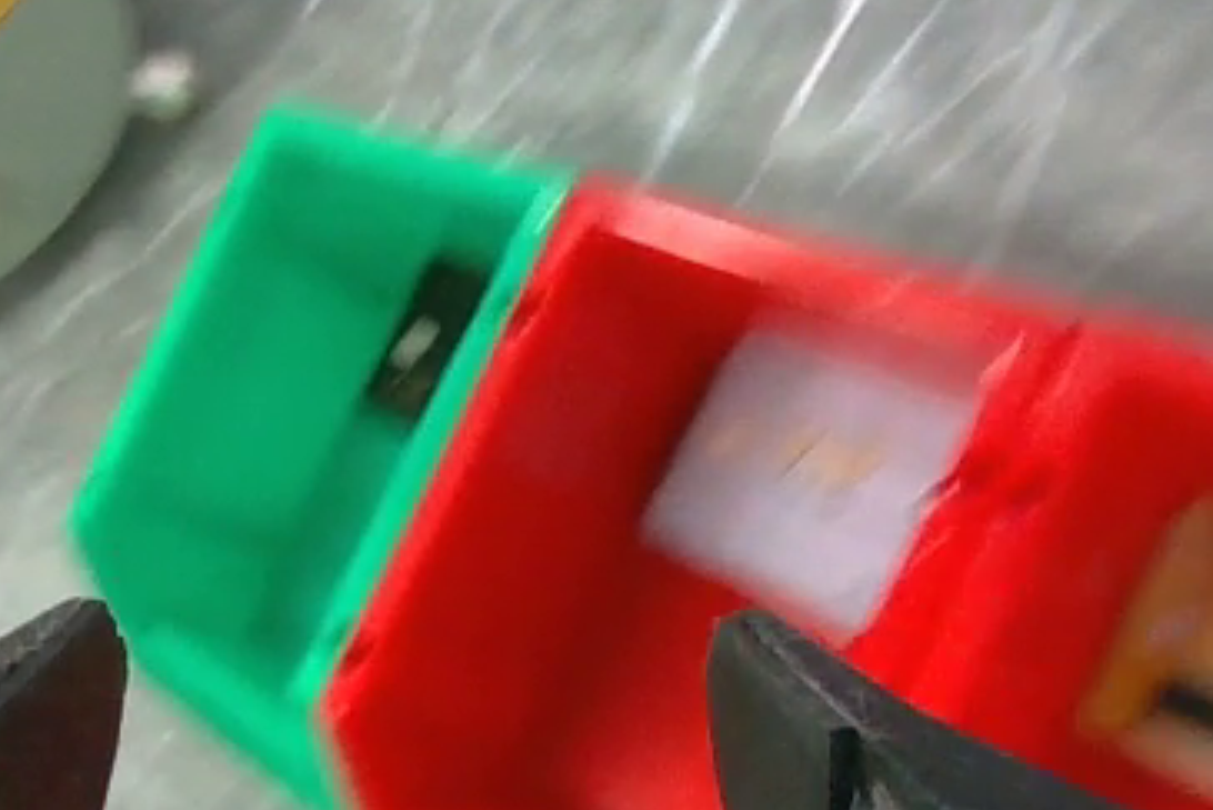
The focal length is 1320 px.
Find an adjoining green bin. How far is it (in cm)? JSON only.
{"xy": [294, 401], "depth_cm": 41.4}
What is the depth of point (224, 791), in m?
0.43
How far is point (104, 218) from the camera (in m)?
0.56
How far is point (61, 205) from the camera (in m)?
0.54
